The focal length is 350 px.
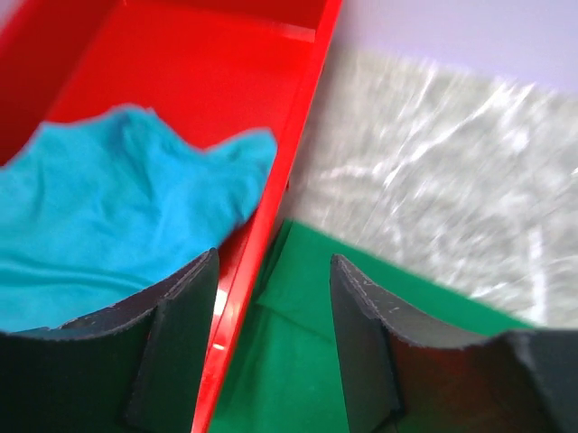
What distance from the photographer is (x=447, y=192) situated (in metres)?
0.339

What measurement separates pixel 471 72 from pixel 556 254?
212mm

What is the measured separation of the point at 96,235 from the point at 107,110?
0.156 metres

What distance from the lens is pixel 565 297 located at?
30.2 centimetres

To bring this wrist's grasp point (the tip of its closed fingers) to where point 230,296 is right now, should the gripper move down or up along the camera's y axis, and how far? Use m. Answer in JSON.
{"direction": "down", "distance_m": 0.034}

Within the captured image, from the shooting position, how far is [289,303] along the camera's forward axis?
0.960 ft

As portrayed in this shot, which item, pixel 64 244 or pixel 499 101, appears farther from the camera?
pixel 499 101

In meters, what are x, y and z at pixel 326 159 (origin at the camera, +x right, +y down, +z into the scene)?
(0.039, -0.059, 0.353)

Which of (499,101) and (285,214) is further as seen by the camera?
(499,101)

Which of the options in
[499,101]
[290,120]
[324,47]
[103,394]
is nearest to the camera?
[103,394]

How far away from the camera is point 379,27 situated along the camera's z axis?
383 millimetres

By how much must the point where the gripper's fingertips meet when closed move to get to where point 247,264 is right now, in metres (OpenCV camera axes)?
(-0.021, 0.014, 0.091)

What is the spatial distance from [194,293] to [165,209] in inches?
8.43

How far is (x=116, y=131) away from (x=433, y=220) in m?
0.304

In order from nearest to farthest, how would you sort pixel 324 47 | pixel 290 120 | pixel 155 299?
1. pixel 155 299
2. pixel 290 120
3. pixel 324 47

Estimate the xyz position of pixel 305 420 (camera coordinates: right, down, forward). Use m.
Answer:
(0.014, 0.155, 0.269)

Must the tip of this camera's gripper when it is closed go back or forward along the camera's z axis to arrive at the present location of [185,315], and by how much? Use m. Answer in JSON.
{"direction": "back", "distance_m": 0.045}

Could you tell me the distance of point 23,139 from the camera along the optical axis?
0.348m

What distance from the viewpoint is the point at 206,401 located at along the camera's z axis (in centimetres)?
21.4

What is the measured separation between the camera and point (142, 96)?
37.8 centimetres

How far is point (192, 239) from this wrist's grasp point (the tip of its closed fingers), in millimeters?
152

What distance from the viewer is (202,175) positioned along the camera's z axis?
0.323m

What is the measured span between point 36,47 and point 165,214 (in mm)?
218

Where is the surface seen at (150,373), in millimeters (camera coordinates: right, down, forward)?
(-31, 35, 79)

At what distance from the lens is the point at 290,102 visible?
0.374 meters

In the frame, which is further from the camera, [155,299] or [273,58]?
[273,58]

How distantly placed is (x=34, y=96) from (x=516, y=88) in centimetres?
50.4
